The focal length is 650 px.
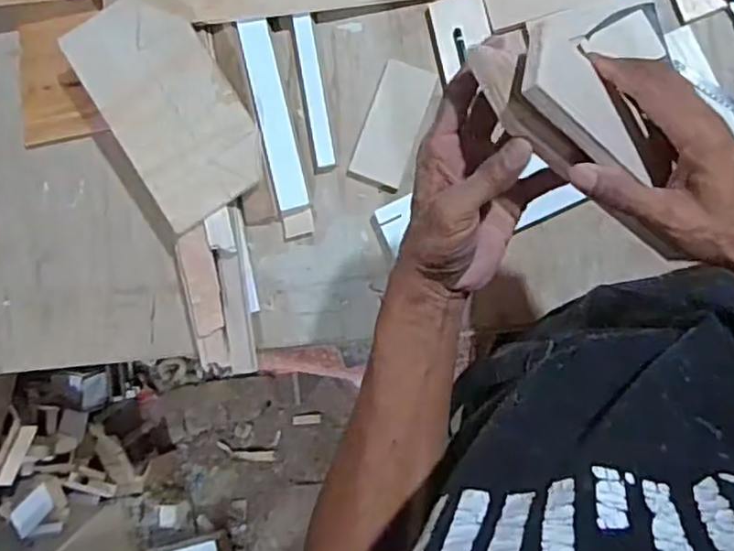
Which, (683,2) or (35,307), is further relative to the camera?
(35,307)

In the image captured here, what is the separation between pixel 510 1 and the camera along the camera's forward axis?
0.65 m

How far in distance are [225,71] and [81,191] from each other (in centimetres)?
23.5

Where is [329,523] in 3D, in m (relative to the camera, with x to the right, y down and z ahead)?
(-0.020, 0.149, 0.440)

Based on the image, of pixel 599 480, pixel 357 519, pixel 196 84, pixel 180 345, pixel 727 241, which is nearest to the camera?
pixel 599 480

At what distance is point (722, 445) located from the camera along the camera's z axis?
31.0 cm

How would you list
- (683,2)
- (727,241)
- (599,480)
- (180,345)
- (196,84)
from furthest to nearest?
(180,345) > (196,84) > (683,2) > (727,241) > (599,480)

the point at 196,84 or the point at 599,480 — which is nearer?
the point at 599,480

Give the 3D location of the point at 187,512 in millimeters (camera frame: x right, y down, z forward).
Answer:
(-392, 513, 1629)

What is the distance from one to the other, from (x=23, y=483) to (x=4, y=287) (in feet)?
2.74

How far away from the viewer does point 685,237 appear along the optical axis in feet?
1.15

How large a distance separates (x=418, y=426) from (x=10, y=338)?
23.67 inches

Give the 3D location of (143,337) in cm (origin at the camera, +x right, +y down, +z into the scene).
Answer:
(-25.0, 6.2, 79.7)

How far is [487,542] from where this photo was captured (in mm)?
276

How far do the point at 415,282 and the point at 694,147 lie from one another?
0.19m

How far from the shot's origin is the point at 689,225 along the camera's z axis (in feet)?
1.14

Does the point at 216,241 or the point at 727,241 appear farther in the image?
the point at 216,241

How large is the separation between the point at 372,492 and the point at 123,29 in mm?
542

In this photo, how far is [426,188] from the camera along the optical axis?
0.41 meters

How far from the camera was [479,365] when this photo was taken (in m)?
0.53

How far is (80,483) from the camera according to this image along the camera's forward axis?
1.59 m

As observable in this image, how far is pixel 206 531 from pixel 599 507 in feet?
4.90

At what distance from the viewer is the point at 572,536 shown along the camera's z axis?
262mm
